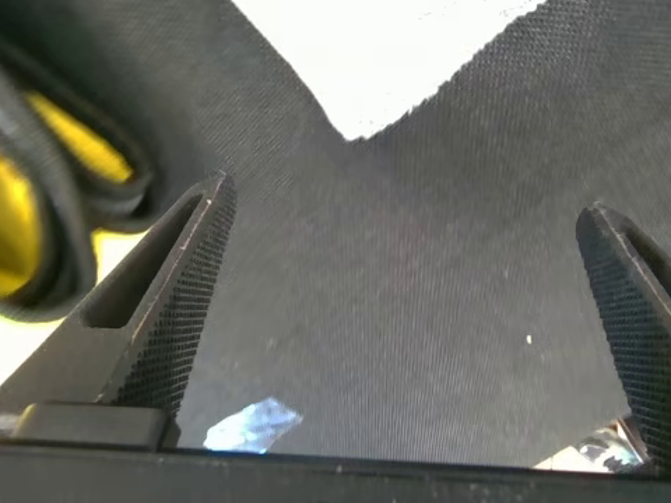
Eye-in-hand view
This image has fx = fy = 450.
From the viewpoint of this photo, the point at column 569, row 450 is 0.240m away.
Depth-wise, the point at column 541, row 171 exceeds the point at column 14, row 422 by 0.097m.
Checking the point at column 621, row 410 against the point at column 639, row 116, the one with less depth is the point at column 639, row 116.
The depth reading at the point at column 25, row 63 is 0.157m.
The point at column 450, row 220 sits 0.176m from the camera.
